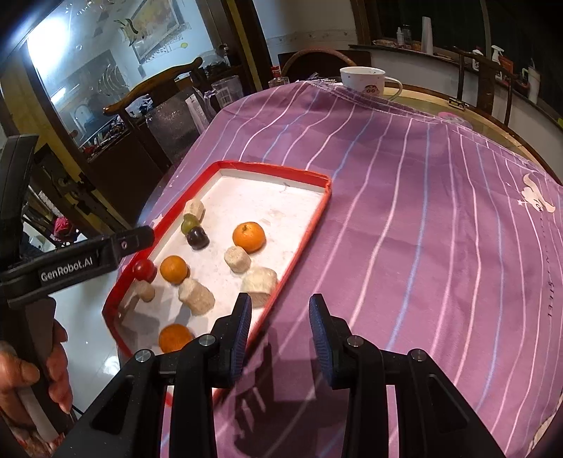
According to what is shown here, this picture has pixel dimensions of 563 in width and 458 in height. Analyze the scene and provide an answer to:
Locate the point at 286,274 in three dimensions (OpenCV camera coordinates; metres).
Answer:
(0.007, 0.027, 0.185)

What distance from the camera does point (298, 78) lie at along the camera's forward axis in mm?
1421

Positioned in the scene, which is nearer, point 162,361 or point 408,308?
point 162,361

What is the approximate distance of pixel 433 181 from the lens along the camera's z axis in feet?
0.79

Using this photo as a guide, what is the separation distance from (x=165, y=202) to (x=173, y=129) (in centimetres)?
43.7

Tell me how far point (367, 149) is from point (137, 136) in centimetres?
68.3

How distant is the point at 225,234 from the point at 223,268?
49mm

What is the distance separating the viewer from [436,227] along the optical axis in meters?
0.20

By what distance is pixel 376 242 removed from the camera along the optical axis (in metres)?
0.21

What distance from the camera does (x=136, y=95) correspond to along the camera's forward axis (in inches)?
18.70

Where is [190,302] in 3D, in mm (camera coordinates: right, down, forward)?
(-85, 58, 193)

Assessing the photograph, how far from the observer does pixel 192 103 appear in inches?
15.15

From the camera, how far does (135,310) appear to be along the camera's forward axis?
234 millimetres

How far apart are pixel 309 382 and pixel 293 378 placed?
14mm

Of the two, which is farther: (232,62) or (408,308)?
(232,62)

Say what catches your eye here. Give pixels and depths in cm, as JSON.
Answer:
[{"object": "purple striped cloth", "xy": [422, 211], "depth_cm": 21.8}]

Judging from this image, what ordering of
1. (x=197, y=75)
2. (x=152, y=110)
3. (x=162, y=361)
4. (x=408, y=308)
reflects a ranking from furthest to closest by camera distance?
(x=197, y=75) > (x=152, y=110) > (x=408, y=308) > (x=162, y=361)

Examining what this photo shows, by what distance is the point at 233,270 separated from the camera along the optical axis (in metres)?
0.23
